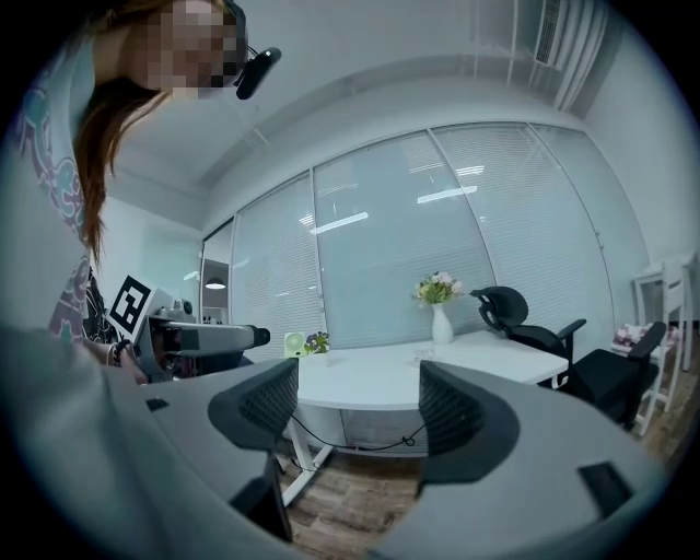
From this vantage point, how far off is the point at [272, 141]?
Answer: 165.1 cm
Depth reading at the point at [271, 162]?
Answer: 155.8 cm
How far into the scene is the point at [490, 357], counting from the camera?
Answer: 41.7 cm
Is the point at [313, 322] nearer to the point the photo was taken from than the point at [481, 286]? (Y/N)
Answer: N
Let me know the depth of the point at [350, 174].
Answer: 118.7 cm
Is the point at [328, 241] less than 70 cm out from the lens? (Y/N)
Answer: N
